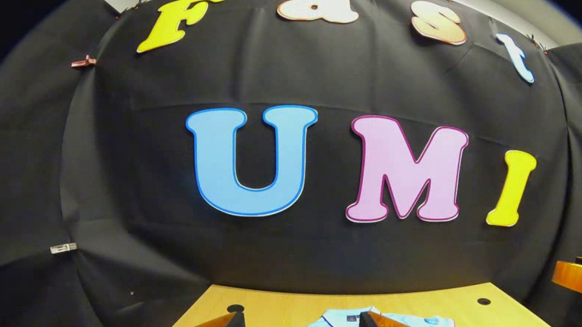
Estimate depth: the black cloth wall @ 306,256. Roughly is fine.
598 mm
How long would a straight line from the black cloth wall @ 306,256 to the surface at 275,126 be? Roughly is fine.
397 mm
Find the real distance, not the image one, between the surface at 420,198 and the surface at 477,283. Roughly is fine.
486 mm
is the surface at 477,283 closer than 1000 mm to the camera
yes
